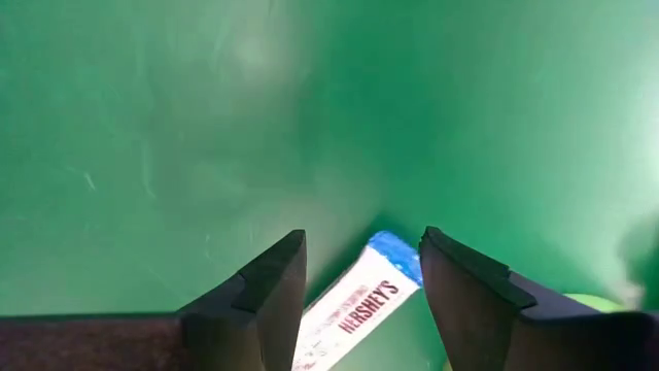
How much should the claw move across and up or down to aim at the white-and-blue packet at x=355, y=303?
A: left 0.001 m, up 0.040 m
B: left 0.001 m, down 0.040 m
B
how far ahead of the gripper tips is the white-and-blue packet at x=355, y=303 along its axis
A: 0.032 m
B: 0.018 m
B
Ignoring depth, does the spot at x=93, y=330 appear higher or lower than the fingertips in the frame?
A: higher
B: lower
B
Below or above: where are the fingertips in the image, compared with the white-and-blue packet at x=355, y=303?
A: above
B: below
A
